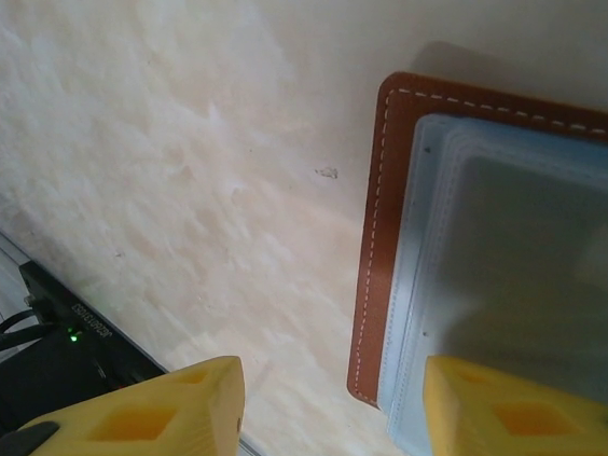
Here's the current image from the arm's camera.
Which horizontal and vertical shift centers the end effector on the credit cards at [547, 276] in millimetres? 36 mm to the right, then 32 mm up.
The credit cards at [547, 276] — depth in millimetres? About 72 mm.
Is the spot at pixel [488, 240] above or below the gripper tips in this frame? Above.
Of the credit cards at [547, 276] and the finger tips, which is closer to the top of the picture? The credit cards at [547, 276].
